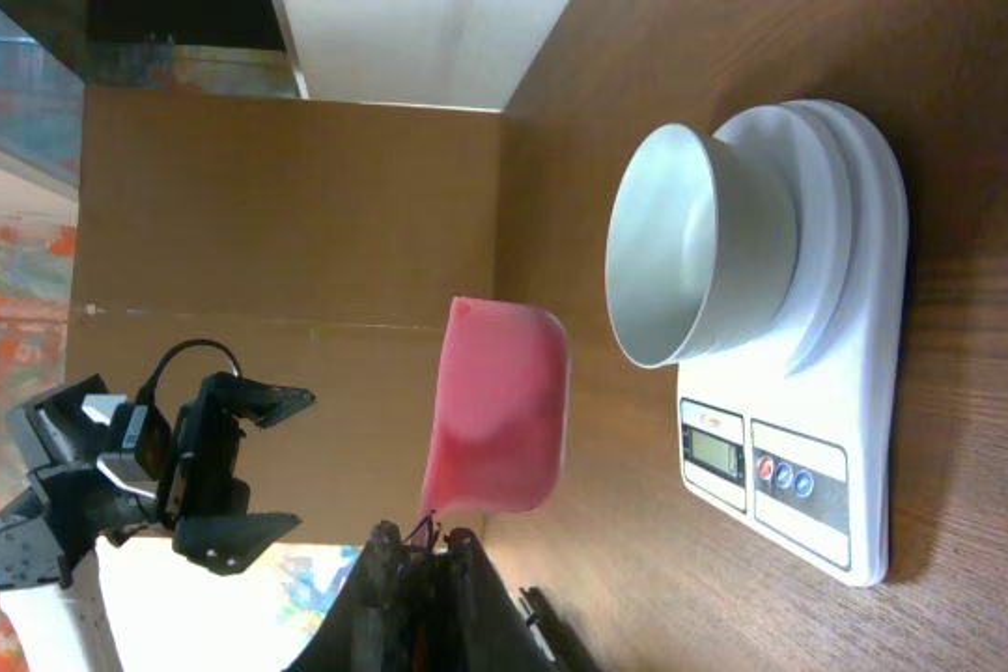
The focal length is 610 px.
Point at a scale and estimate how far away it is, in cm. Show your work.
Location: (786, 398)
Edges: (778, 543), (805, 101)
Apparent span = √((805 - 778)² + (543 - 101)²) = 443 px
Real span ≈ 21.5 cm
Distance from the camera = focal length × real span / apparent span = 610 × 21.5 / 443 = 29.6 cm
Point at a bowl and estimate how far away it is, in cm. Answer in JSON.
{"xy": [721, 245], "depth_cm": 24.7}
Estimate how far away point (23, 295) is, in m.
2.520
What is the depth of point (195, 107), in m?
1.098
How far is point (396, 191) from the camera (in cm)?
111.9
